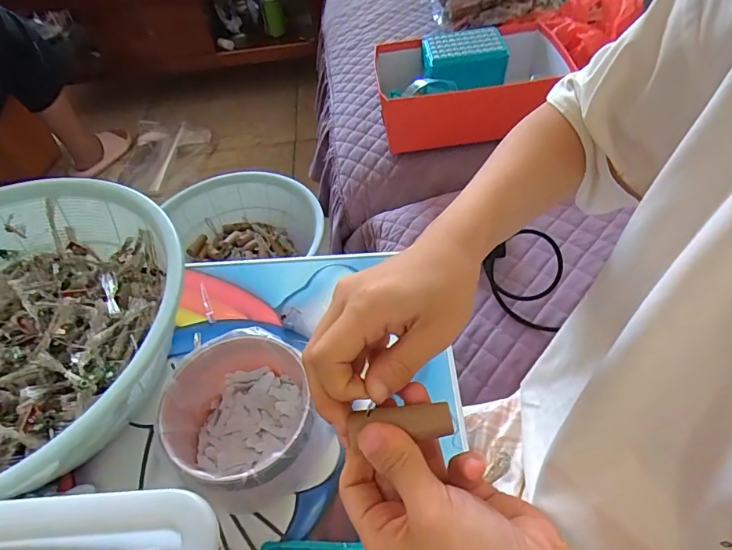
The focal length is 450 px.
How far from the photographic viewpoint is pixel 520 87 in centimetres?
65.7

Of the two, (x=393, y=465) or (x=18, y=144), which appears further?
(x=18, y=144)

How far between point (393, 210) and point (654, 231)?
492mm

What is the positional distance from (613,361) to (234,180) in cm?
76.3

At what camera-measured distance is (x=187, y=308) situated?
491mm

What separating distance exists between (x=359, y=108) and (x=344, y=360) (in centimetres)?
72.9

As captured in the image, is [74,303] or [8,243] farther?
[8,243]

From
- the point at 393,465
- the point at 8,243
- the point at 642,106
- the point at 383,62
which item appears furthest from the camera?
the point at 383,62

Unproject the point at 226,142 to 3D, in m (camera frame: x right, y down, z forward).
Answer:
(-0.479, -0.455, 1.542)

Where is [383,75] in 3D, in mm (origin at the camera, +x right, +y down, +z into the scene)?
(32, -363, 818)

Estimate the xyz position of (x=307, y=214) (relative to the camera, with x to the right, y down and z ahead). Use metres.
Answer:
(-0.111, -0.116, 0.854)

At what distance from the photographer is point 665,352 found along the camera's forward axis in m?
0.237

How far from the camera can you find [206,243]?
87.9 cm

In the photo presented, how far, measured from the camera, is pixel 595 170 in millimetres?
339

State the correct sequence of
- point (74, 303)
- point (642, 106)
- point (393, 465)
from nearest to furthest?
point (393, 465) < point (642, 106) < point (74, 303)

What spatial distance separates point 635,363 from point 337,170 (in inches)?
25.09

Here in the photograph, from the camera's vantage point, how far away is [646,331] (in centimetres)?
23.8

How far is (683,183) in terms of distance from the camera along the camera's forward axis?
0.238 meters

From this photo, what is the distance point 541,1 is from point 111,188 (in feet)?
2.841

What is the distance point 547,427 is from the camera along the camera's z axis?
35.2 cm

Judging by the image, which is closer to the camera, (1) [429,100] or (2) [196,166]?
(1) [429,100]

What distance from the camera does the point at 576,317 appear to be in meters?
0.341

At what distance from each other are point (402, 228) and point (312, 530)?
0.443 metres
